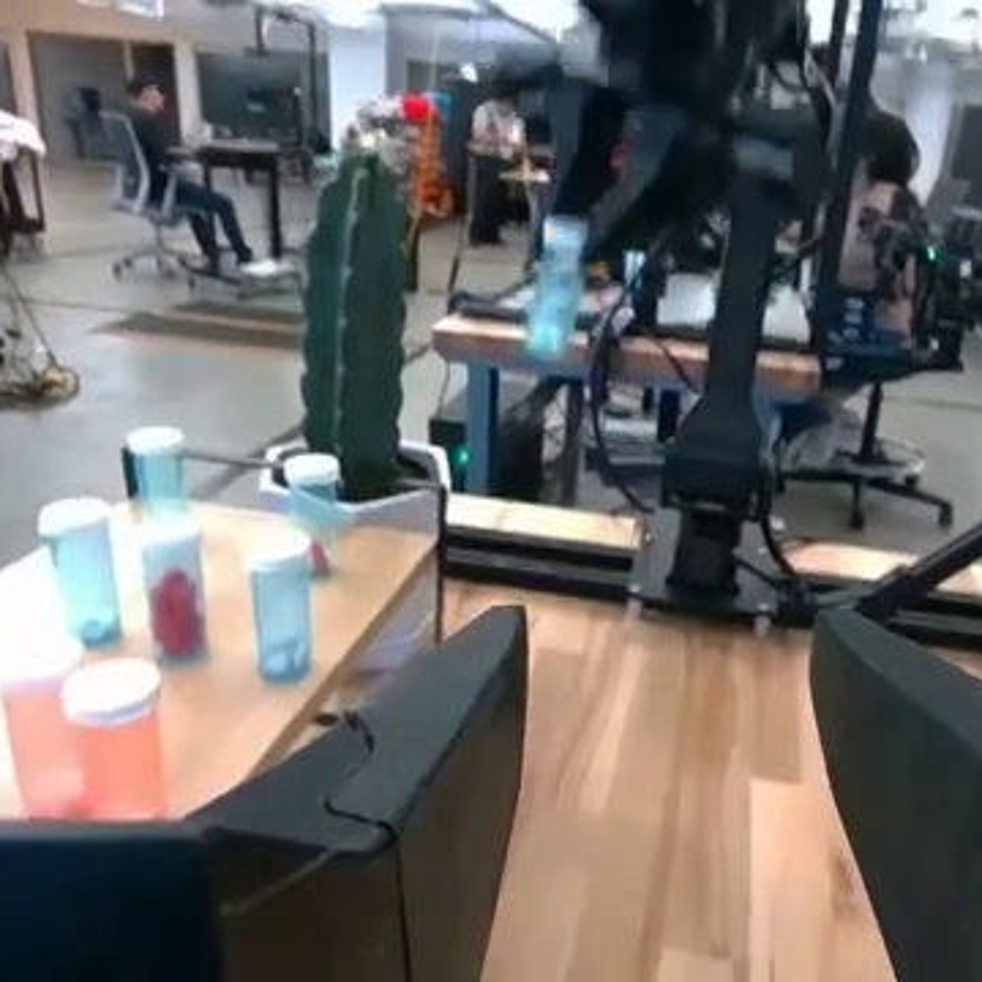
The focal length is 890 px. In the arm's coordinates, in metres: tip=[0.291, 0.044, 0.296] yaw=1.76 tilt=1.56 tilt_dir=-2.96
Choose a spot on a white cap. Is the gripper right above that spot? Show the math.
White cap: at (113, 686)
Going straight down, the gripper lands: below the image
Offset right in the image ≈ -0.155 m
Offset up in the image ≈ 0.137 m
Image right, in the arm's axes = (cos(yaw), sin(yaw)) = (cos(1.76), sin(1.76)) = (-0.188, 0.982)
Image up, in the arm's axes = (-sin(yaw), cos(yaw)) = (-0.982, -0.188)
Move = offset right × image right + offset up × image up = -0.155 × (-0.188, 0.982) + 0.137 × (-0.982, -0.188) = (-0.105, -0.178) m
Goal = tip + move = (0.291, 0.044) + (-0.105, -0.178) = (0.186, -0.134) m
Distance to move = √((-0.105)² + (-0.178)²) = 0.207 m
Lined up (within 0.02 m)? 0.207 ≥ 0.02, so no
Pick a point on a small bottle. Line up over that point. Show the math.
Small bottle: at (173, 574)
Going straight down, the gripper lands: below the image
Offset right in the image ≈ -0.188 m
Offset up in the image ≈ 0.246 m
Image right, in the arm's axes = (cos(yaw), sin(yaw)) = (cos(1.76), sin(1.76)) = (-0.188, 0.982)
Image up, in the arm's axes = (-sin(yaw), cos(yaw)) = (-0.982, -0.188)
Move = offset right × image right + offset up × image up = -0.188 × (-0.188, 0.982) + 0.246 × (-0.982, -0.188) = (-0.206, -0.231) m
Goal = tip + move = (0.291, 0.044) + (-0.206, -0.231) = (0.085, -0.187) m
Distance to move = √((-0.206)² + (-0.231)²) = 0.310 m
Lined up before the move (within 0.02 m)? 0.310 ≥ 0.02, so no
